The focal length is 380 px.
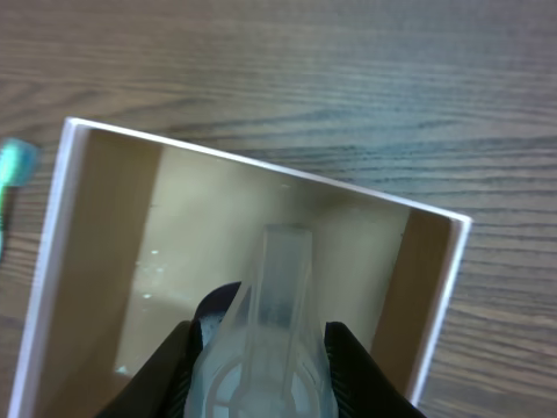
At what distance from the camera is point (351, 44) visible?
0.850 ft

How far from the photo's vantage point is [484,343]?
0.841 feet

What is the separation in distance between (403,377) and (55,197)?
18.9 cm

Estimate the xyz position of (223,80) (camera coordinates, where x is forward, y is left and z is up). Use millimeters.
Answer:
(272, 40, 93)

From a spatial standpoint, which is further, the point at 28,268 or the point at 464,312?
the point at 28,268

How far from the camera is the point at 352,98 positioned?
26.1 cm

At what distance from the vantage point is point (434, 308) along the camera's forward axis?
0.163 metres

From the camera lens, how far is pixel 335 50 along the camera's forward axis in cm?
26.1

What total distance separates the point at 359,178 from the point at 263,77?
9.8 centimetres

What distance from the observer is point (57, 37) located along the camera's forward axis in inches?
11.33

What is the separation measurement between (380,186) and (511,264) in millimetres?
98

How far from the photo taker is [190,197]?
10.97 inches

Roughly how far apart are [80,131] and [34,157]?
14.3 cm

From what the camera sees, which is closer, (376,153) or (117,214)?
(117,214)

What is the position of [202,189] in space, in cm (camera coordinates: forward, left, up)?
(27.7, 5.7, 1.4)

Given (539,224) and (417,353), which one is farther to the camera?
(539,224)

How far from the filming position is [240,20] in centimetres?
26.8
